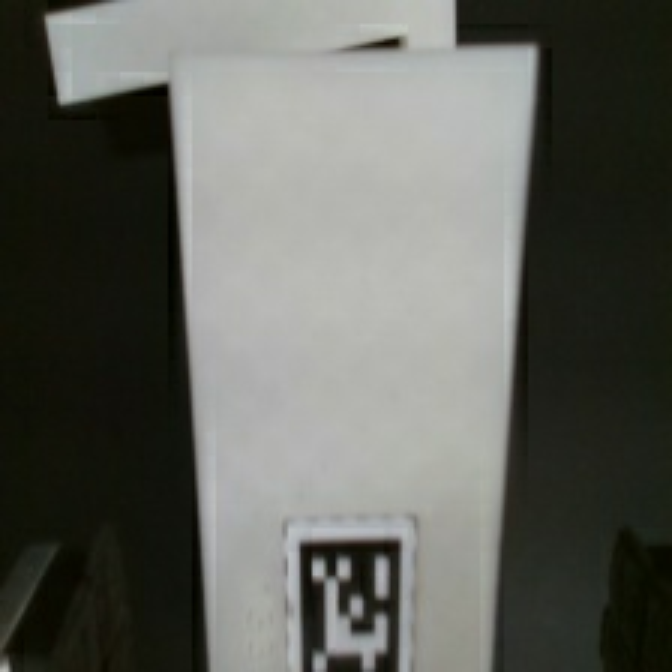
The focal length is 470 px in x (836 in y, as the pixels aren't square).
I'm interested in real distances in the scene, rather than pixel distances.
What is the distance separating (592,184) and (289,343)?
215mm

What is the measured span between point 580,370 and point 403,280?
0.216 meters

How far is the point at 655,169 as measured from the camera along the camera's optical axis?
237 mm

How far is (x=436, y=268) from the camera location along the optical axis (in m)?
0.074

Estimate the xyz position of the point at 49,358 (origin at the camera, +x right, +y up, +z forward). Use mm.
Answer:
(-153, -8, 250)

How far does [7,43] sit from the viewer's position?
0.731 ft

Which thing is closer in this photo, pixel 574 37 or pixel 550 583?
pixel 574 37

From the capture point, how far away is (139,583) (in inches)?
10.83

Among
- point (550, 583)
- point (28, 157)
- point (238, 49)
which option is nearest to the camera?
point (238, 49)

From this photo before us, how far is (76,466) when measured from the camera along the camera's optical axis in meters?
0.261

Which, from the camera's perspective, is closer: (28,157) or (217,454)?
(217,454)

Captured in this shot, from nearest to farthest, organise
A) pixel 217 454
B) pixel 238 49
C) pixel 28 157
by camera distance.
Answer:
pixel 217 454 < pixel 238 49 < pixel 28 157

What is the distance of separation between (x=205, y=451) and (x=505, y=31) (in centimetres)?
19.9

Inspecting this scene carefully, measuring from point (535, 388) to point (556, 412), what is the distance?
0.015 meters

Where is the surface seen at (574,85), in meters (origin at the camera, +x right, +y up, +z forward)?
(0.113, 0.067, 0.230)

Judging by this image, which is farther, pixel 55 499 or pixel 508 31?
pixel 55 499

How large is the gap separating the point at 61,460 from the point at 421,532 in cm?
24.5

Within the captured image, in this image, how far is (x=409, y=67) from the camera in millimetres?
68

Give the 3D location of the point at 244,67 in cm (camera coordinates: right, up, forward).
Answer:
(-1.4, 2.1, 6.8)

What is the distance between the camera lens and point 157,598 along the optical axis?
277 millimetres

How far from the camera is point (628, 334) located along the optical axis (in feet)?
0.824

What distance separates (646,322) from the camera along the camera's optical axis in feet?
0.820

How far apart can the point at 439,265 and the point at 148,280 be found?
205 mm
